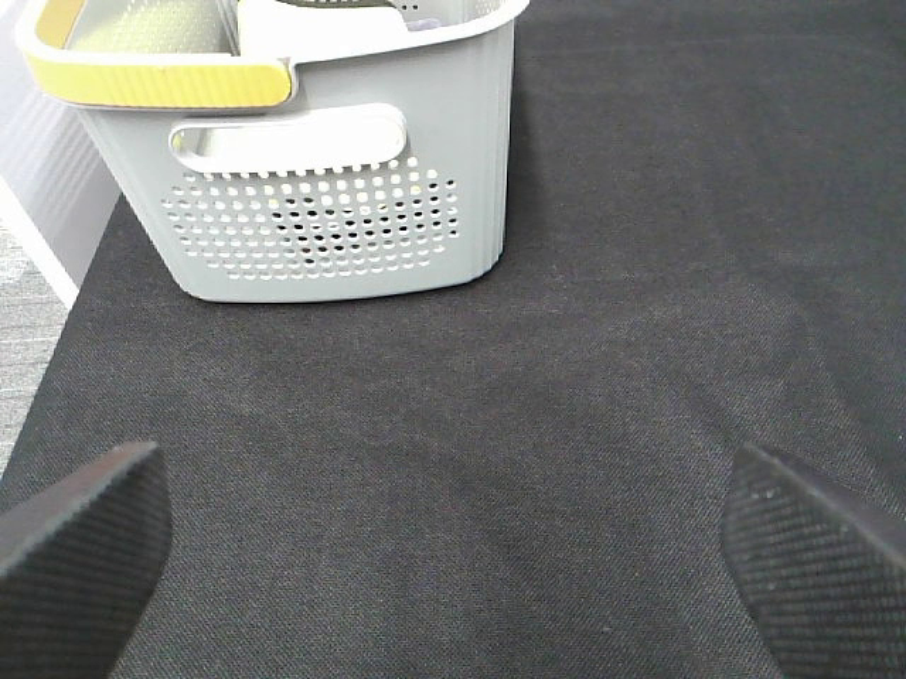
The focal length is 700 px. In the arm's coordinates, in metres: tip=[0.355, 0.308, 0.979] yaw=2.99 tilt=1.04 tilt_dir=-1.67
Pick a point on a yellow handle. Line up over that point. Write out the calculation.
Yellow handle: pixel (157, 77)
Spot straight below the gripper: below the image
Error right in the image ≈ -0.138 m
Error up in the image ≈ 0.232 m
Image right, in the arm's axes = (cos(yaw), sin(yaw)) = (cos(2.99), sin(2.99)) = (-0.989, 0.151)
Image up, in the arm's axes = (-sin(yaw), cos(yaw)) = (-0.151, -0.989)
Move = error right × image right + error up × image up = -0.138 × (-0.989, 0.151) + 0.232 × (-0.151, -0.989) = (0.101, -0.250) m
Target = tip + move = (0.355, 0.308) + (0.101, -0.250) = (0.456, 0.058) m
Distance to move = √(0.101² + (-0.250)²) = 0.270 m
Lined up before the move (within 0.02 m)? 0.270 ≥ 0.02, so no
